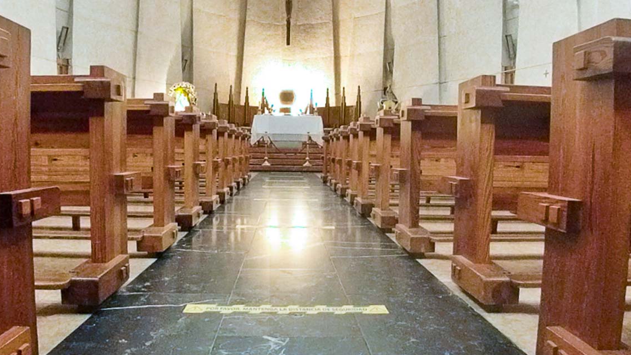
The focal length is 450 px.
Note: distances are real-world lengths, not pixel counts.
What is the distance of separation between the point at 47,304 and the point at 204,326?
2.48ft

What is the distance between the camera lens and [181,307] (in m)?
1.83

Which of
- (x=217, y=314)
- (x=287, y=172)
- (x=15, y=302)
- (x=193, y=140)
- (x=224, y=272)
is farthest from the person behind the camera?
(x=287, y=172)

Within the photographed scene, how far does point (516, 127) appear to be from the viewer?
232cm

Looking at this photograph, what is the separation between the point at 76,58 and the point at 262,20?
7.21 m

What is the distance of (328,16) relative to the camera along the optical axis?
1447cm

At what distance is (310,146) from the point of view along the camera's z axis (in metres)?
11.4

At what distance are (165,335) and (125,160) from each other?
102 cm

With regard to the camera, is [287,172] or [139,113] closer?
[139,113]

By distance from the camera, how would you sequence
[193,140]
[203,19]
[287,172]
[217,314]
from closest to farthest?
[217,314] < [193,140] < [287,172] < [203,19]

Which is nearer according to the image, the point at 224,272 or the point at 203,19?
the point at 224,272

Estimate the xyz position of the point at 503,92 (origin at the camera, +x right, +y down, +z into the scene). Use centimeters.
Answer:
(82, -37, 199)

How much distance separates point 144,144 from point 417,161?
198 cm

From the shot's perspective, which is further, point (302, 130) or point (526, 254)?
point (302, 130)

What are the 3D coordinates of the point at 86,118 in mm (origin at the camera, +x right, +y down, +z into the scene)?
(-1133, -290, 2216)

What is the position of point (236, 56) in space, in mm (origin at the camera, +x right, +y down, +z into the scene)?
(-2420, -3698, 13781)

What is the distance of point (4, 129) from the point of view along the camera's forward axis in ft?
3.87

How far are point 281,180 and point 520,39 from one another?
499cm

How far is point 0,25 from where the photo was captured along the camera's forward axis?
46.3 inches

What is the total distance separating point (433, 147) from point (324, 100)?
11090 millimetres

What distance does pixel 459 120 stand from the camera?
2.23m

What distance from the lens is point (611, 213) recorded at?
1163 mm

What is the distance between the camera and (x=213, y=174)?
4.54 m
